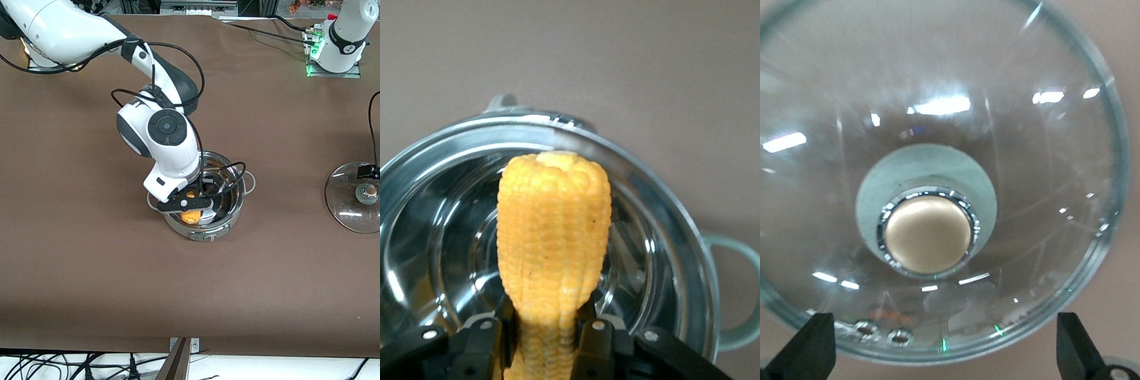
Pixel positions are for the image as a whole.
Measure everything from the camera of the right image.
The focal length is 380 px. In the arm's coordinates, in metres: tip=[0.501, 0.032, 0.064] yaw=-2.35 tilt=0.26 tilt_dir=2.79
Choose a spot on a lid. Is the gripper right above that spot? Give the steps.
Lid: pixel (802, 135)
Where the gripper would land: (941, 243)
Gap right in the image ≈ -0.073 m
Gap up in the image ≈ 0.070 m
Image right, in the arm's axes = (cos(yaw), sin(yaw)) = (cos(-2.35), sin(-2.35)) = (-0.703, -0.711)
Image up, in the arm's axes = (-sin(yaw), cos(yaw)) = (0.711, -0.703)
Move = gap right × image right + gap up × image up = -0.073 × (-0.703, -0.711) + 0.070 × (0.711, -0.703) = (0.101, 0.003) m
Goal = tip + move = (0.501, 0.032) + (0.101, 0.003) = (0.602, 0.035) m
Length of the move = √(0.101² + 0.003²) = 0.101 m
Lined up (within 0.02 m)? 0.101 ≥ 0.02, so no
